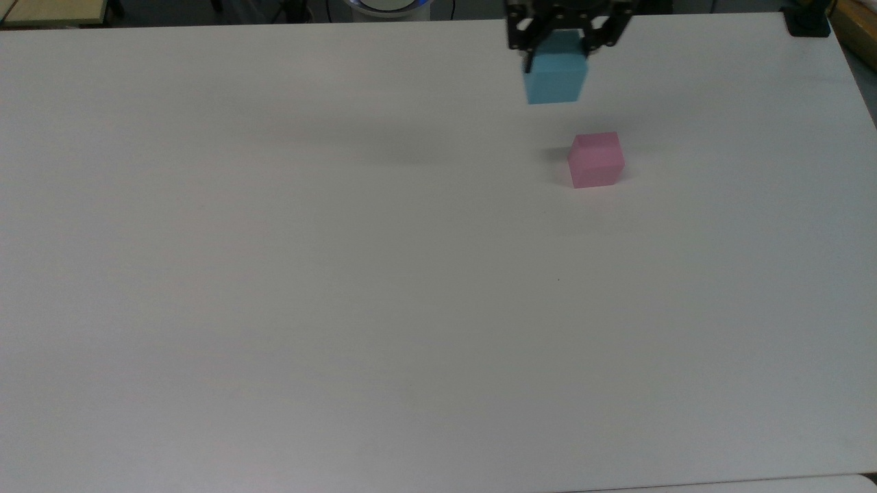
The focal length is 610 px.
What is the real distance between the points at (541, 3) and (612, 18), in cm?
9.1
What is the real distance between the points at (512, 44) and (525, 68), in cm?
4.6
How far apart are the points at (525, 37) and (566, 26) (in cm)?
4.7
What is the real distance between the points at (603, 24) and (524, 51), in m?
0.093
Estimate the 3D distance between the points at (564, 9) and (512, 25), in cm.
5.7
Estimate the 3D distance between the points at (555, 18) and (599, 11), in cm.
5.0
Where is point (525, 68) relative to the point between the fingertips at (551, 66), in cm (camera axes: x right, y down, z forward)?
-3.3, 0.7, -1.5
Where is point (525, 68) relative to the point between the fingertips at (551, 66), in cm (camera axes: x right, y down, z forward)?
-3.3, 0.8, -1.5
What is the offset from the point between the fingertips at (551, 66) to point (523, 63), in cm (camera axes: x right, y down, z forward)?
-3.6, 0.2, -1.7
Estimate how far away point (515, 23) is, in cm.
66.0
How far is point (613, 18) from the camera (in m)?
0.670
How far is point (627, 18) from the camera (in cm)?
66.0
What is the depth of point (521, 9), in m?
0.652
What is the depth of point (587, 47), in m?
0.698
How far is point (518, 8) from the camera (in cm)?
64.4
